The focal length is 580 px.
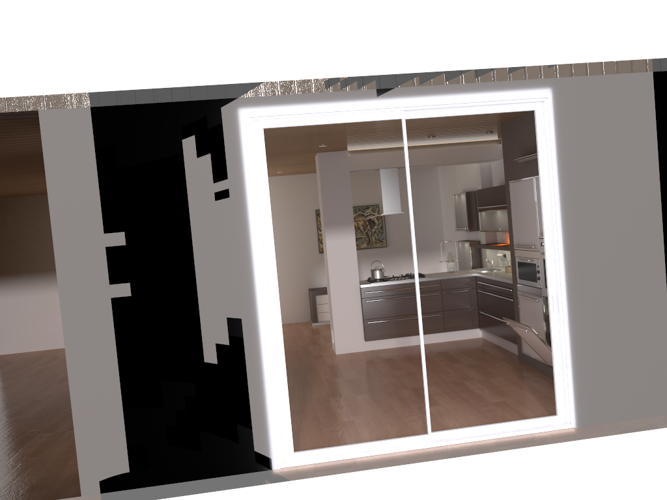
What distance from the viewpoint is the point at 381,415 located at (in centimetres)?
518

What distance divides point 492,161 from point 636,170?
3.85 metres

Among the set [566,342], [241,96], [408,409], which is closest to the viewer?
[241,96]

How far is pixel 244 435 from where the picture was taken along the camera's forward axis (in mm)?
4184

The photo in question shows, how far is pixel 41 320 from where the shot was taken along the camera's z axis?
1008 cm

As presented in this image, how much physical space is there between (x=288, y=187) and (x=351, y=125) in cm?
488

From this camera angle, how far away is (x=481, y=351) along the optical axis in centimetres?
718

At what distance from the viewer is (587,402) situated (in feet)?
14.8

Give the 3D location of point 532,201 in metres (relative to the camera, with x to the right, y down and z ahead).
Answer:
(2.05, -0.50, 5.95)

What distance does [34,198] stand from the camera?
9997mm

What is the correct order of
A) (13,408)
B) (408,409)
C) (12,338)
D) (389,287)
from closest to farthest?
(408,409) < (13,408) < (389,287) < (12,338)

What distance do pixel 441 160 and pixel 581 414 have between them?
13.8 ft

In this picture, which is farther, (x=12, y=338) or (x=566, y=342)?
(x=12, y=338)

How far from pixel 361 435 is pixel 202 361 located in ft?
4.93

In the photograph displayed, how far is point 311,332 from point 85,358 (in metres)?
5.69

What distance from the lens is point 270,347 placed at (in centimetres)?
419

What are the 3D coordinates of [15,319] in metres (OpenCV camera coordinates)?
(-5.52, 1.20, 10.02)

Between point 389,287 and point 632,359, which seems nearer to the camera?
point 632,359

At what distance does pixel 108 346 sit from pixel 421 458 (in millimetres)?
2434

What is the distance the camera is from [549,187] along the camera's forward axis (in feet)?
14.6

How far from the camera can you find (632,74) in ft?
14.6

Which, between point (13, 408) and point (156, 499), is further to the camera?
point (13, 408)

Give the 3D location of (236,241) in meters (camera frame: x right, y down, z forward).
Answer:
(-0.70, -0.06, 4.13)
